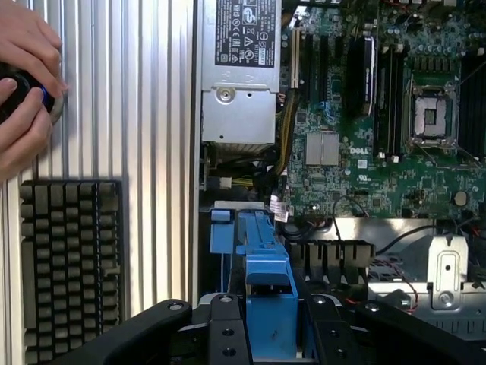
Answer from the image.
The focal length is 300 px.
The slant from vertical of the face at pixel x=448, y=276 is 88°.
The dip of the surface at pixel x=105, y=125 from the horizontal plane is 0°.
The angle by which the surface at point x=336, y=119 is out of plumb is 87°.
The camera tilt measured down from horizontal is 85°.
